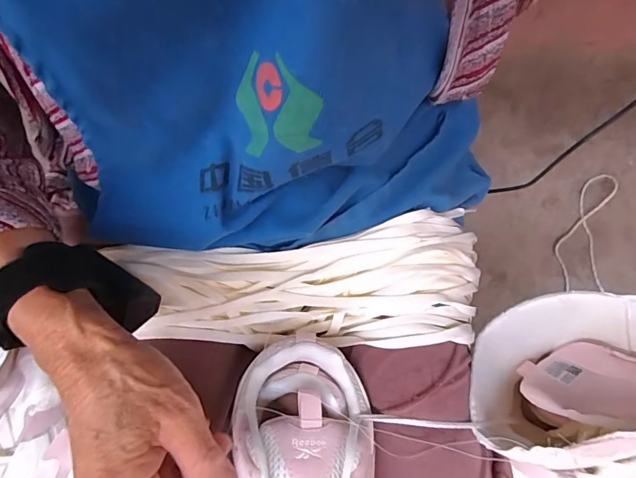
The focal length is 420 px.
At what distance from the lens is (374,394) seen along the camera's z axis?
13.00 inches

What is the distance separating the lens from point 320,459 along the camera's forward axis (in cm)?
28.8

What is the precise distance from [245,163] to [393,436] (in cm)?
22.1

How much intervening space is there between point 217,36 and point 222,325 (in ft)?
0.698

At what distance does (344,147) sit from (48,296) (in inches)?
7.48

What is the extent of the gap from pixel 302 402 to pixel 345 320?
0.256 feet

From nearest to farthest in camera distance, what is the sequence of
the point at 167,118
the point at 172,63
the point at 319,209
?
the point at 172,63 < the point at 167,118 < the point at 319,209

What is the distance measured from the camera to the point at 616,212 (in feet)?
2.736

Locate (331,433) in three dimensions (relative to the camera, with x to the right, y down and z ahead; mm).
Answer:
(9, 136, 297)

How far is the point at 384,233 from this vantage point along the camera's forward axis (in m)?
0.354

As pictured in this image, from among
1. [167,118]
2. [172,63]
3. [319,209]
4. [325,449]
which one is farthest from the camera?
[319,209]

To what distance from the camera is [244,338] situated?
357 millimetres

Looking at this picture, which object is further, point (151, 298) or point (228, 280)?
point (228, 280)

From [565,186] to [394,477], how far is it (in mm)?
748

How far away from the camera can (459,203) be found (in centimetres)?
39.5

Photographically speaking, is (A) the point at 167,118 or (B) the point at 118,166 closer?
(A) the point at 167,118

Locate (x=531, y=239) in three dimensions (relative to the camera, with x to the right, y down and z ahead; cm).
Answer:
(41.1, 0.1, 81.8)

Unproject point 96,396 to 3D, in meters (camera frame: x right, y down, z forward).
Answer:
(-0.108, 0.076, 0.206)

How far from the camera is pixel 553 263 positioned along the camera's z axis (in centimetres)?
80.0

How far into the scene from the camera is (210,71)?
24.3 centimetres

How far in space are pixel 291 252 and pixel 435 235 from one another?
0.126 metres

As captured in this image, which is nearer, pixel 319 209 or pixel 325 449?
pixel 325 449

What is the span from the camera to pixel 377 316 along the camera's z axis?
0.348 m
